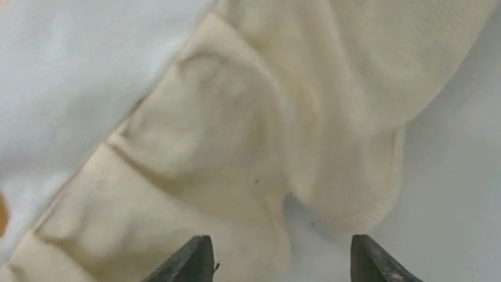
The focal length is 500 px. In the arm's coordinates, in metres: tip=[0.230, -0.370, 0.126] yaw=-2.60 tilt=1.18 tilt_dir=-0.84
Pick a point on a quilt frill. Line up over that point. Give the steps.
Quilt frill: pixel (254, 130)
Where the gripper would land: (372, 271)
Error right in the picture ≈ -0.008 m
Error up in the picture ≈ 0.037 m
Picture right, in the arm's axes = (cos(yaw), sin(yaw)) = (cos(-2.60), sin(-2.60)) = (-0.857, -0.516)
Picture up, in the arm's axes = (-sin(yaw), cos(yaw)) = (0.516, -0.857)
Move = error right · picture right + error up · picture up = -0.008 · (-0.857, -0.516) + 0.037 · (0.516, -0.857) = (0.026, -0.028) m
Goal = tip + move = (0.230, -0.370) + (0.026, -0.028) = (0.256, -0.398) m
Length of the move = √(0.026² + (-0.028)²) = 0.038 m
Lined up to begin with (within 0.02 m)? 0.038 ≥ 0.02, so no
